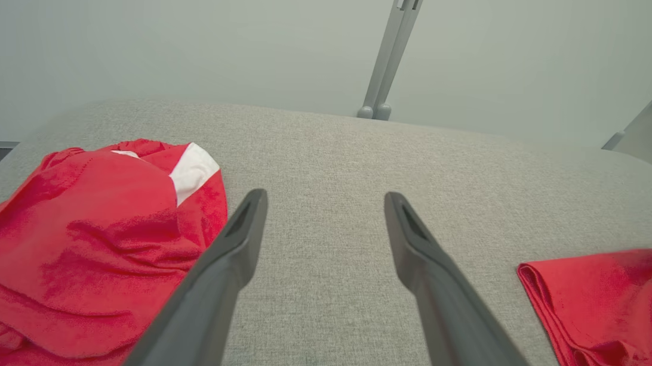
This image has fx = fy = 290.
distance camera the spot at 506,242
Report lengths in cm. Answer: 29.0cm
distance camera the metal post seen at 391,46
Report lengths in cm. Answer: 65.3cm
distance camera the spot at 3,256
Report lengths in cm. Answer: 14.0cm
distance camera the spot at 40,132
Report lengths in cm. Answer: 30.8cm
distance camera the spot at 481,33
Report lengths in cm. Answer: 67.2cm
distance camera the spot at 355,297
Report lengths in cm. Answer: 22.0cm
